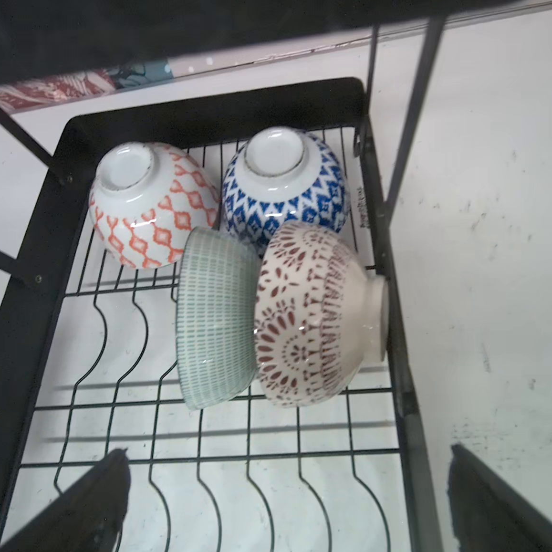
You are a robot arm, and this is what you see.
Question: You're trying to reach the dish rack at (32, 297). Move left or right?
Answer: Left.

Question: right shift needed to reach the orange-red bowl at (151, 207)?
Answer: No.

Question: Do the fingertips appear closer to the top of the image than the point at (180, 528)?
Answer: Yes.

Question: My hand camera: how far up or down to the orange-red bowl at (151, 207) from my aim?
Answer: Up 0.024 meters.

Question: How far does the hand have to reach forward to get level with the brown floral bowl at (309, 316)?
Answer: About 0.075 meters.

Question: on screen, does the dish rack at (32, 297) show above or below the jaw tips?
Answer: Above.

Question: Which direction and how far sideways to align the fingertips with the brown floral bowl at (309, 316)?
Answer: Right 0.009 meters.

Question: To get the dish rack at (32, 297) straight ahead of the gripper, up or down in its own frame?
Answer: Down.

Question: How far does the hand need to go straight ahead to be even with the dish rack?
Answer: About 0.157 meters.

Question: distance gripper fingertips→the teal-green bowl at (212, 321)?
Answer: About 0.091 meters.

